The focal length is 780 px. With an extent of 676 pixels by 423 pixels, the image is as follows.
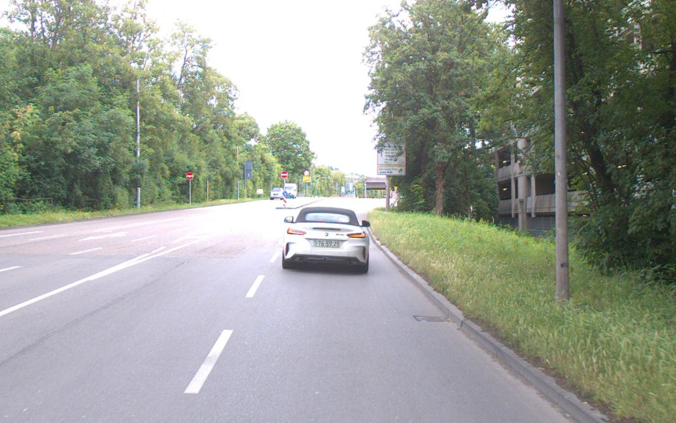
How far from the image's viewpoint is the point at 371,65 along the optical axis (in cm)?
5383

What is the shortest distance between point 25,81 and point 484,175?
38852mm

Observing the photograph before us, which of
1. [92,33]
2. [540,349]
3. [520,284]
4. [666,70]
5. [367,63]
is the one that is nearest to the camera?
[540,349]

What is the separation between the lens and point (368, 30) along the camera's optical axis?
45619 millimetres

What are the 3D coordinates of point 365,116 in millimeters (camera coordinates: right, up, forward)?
(1666, 5481, 47286)

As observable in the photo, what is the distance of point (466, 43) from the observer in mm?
44156

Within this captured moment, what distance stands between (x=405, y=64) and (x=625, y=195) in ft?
109

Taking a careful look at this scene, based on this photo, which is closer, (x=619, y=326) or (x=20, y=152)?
(x=619, y=326)

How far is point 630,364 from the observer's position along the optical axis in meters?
5.73

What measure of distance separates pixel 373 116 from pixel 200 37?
32918mm

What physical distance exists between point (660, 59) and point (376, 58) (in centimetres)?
3838

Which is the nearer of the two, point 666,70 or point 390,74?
point 666,70

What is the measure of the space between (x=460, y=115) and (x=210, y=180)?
3895 centimetres

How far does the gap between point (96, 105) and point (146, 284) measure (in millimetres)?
30363

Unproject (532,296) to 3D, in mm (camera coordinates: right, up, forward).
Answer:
(2497, -1036, 10117)

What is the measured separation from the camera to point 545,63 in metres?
16.2

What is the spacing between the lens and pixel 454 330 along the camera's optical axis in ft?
32.2

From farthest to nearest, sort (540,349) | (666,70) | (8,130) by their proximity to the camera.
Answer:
(8,130) → (666,70) → (540,349)

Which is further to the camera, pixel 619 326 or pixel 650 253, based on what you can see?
pixel 650 253

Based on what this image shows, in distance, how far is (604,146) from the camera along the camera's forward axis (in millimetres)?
15116

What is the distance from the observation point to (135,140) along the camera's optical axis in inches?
2095

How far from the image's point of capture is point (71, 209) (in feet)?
138

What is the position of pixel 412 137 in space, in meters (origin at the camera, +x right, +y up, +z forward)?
(4.61, 4.33, 48.22)
